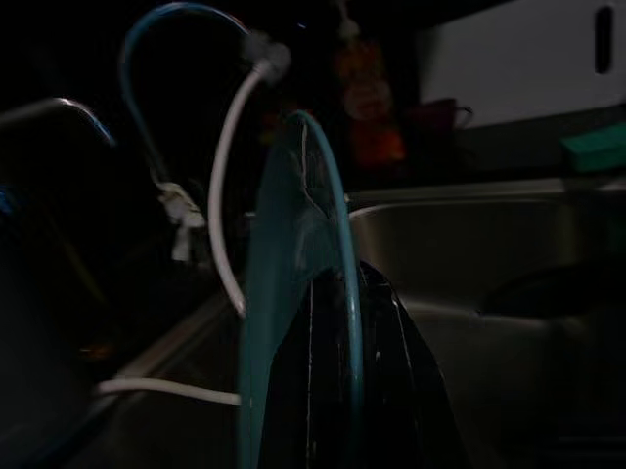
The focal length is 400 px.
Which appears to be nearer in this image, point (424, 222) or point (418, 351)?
point (418, 351)

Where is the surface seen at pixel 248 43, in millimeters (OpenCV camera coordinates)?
(-69, -208, 433)

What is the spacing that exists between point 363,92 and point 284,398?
621 mm

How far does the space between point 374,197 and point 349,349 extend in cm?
56.5

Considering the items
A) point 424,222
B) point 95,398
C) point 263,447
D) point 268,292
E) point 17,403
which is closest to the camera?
point 263,447

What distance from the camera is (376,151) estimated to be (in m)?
0.660

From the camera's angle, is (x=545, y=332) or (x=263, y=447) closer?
(x=263, y=447)

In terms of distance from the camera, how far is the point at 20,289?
0.303m

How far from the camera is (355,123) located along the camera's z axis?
0.648 meters

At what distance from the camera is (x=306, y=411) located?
0.063 meters

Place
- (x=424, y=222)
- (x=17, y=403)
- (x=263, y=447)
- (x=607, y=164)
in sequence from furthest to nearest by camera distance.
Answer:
(x=424, y=222)
(x=607, y=164)
(x=17, y=403)
(x=263, y=447)

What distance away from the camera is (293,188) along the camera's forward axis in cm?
19.1

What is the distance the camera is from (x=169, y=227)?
51.8cm

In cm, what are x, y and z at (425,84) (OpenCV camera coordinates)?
(21.5, -27.9, 73.9)

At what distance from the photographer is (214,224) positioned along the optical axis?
0.369 metres

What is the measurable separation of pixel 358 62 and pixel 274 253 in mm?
501

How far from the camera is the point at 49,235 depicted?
35.7 cm

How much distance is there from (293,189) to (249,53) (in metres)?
0.310

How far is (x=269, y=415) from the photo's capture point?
63mm

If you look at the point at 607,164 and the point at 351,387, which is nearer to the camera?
the point at 351,387

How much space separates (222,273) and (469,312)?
0.396 meters

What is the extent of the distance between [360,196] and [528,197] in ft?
0.793

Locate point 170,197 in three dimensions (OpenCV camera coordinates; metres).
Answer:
(-0.168, -0.042, 0.472)
